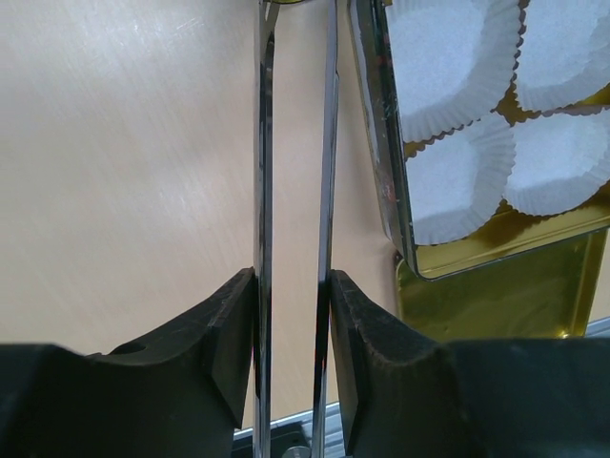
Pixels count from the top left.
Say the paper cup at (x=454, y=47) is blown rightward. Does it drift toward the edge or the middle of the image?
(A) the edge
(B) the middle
(A) the edge
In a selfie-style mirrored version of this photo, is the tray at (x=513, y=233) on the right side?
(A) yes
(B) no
(B) no
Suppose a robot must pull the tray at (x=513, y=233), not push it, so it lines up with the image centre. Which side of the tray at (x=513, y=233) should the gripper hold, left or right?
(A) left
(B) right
(A) left
